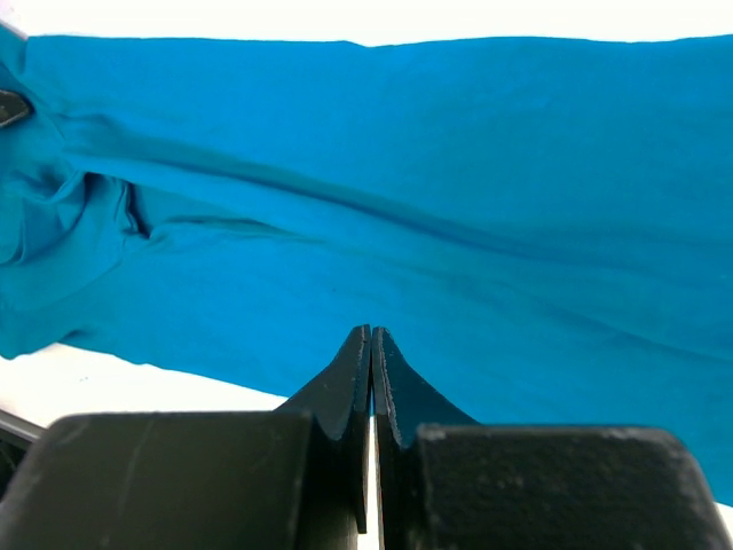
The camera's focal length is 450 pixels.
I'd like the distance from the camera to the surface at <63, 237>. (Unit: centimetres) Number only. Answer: 34
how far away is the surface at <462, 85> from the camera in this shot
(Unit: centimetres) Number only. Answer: 20
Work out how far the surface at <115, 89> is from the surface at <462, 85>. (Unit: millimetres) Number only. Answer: 212
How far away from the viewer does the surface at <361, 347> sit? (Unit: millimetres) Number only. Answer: 119
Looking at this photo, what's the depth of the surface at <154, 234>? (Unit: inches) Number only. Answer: 12
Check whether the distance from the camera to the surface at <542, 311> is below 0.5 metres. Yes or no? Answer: Yes
